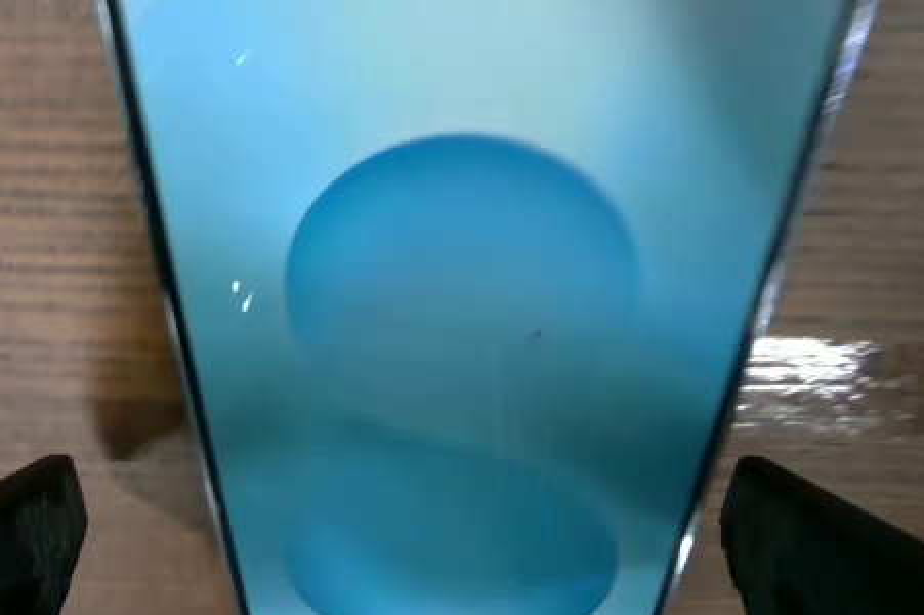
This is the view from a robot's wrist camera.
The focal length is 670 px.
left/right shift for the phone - right 0.8 centimeters
